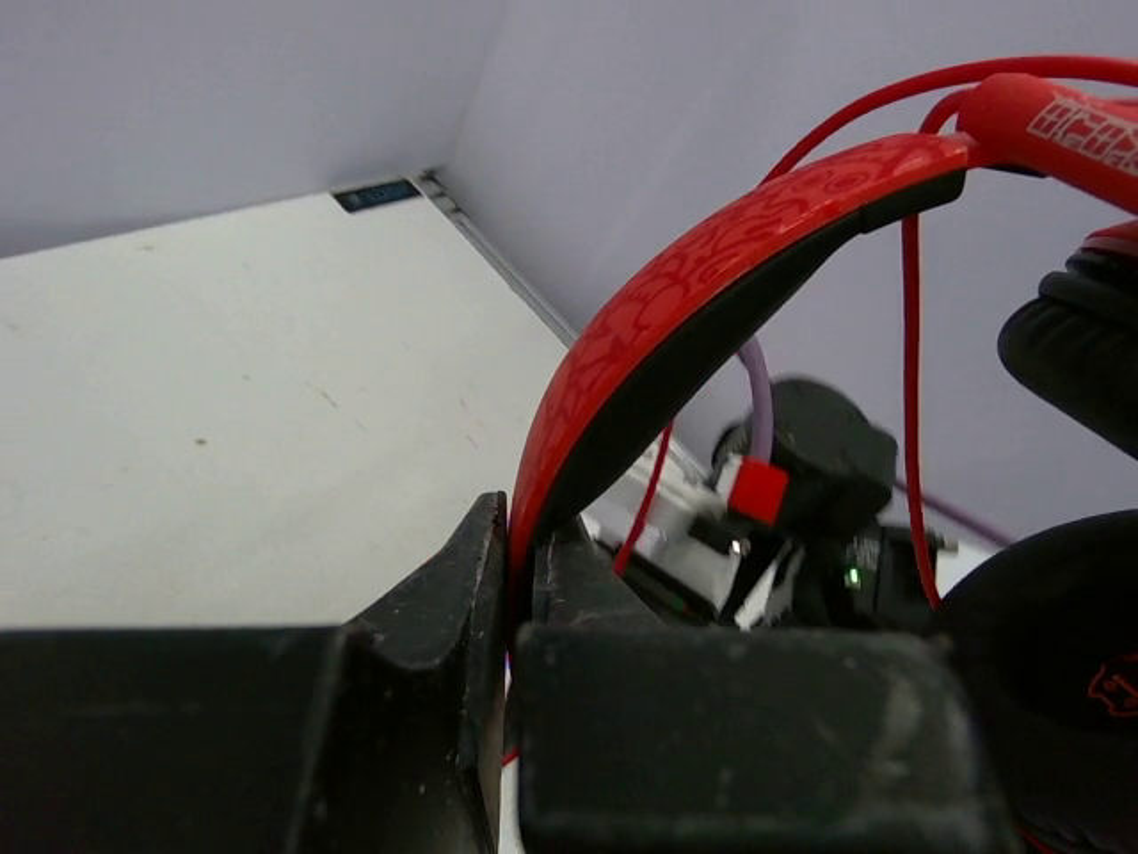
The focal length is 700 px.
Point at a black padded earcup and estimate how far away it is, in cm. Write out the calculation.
Location: (1073, 356)
Endpoints: (1060, 408), (1115, 322)
Size in pixels = √((1115 − 1060)² + (408 − 322)²) = 102 px
True size ≈ 1.7 cm
Depth = focal length × true size ÷ size in pixels = 700 × 1.7 ÷ 102 = 11.7 cm
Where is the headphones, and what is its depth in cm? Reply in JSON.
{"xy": [1041, 623], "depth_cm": 15.5}
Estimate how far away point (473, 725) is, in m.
0.077
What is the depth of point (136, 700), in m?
0.033
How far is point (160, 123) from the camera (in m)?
0.557
